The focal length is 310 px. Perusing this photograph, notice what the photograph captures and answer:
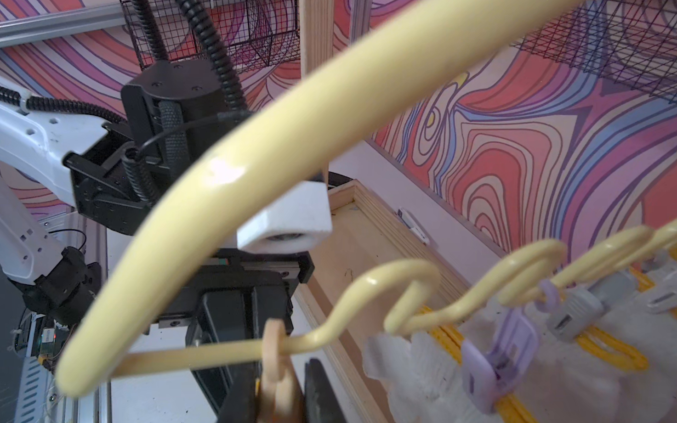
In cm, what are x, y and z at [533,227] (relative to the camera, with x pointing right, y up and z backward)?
(34.4, -2.6, -63.6)

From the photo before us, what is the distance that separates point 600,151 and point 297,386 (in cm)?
59.7

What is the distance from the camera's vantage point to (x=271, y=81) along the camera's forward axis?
775 millimetres

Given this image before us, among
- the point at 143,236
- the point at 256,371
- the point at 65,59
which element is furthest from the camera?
the point at 65,59

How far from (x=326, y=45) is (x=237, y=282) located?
38.1 centimetres

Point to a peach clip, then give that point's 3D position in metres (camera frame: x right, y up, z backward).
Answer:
(274, 357), at (-0.016, -0.033, -0.075)

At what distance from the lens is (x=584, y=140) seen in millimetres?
531

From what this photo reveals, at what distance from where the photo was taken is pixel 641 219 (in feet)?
1.673

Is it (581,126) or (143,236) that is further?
(581,126)

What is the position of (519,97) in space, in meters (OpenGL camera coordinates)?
(0.299, 0.182, -0.584)

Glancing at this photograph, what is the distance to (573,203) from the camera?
0.572m

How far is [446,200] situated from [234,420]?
76.5 cm

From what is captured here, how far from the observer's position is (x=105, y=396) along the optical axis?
416mm

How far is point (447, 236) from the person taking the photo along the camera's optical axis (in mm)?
690

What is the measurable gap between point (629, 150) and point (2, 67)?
100.4 centimetres

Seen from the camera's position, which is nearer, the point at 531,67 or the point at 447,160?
the point at 531,67

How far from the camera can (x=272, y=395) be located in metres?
0.074

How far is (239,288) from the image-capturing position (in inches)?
6.72
